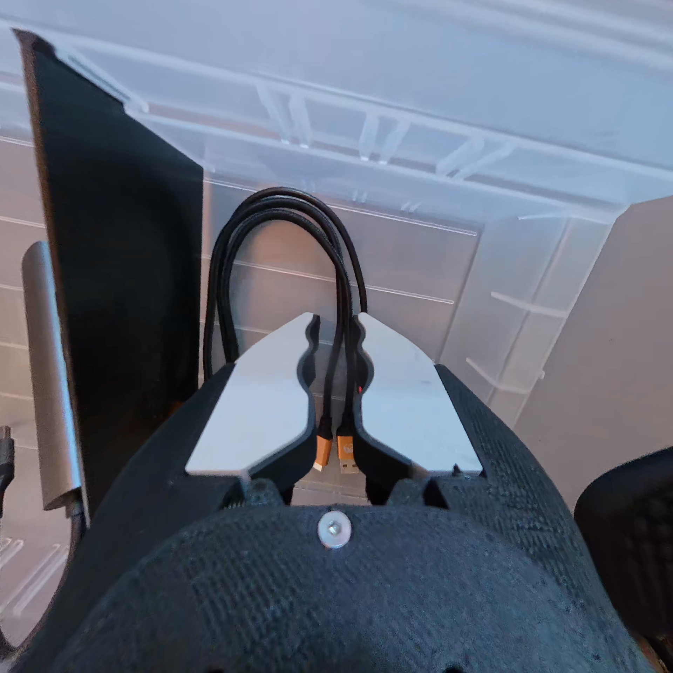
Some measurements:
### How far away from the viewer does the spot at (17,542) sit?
0.139 metres.

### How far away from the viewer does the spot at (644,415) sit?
0.172 metres.

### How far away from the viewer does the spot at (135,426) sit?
0.108 metres.

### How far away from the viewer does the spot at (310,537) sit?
0.049 metres.

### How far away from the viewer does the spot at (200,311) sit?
0.151 metres.

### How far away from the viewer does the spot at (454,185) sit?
0.090 metres.

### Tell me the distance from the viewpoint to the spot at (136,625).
0.040 metres.

